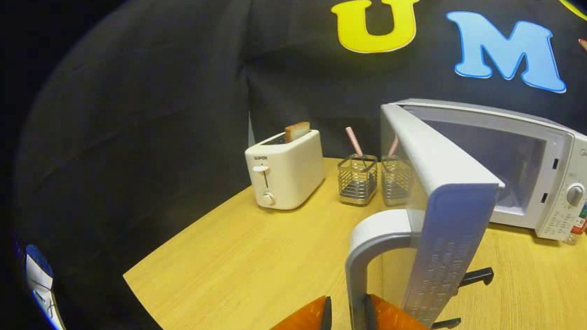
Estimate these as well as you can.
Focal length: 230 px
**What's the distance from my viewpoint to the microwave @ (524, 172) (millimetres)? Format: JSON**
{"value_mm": 288}

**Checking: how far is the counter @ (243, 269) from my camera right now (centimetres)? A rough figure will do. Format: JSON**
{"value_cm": 36}

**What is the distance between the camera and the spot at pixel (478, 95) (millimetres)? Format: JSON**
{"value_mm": 497}

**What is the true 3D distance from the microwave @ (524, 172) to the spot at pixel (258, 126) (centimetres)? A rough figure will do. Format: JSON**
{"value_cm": 103}

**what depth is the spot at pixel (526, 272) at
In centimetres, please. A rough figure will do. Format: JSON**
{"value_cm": 17}

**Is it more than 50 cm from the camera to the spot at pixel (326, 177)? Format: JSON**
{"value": true}

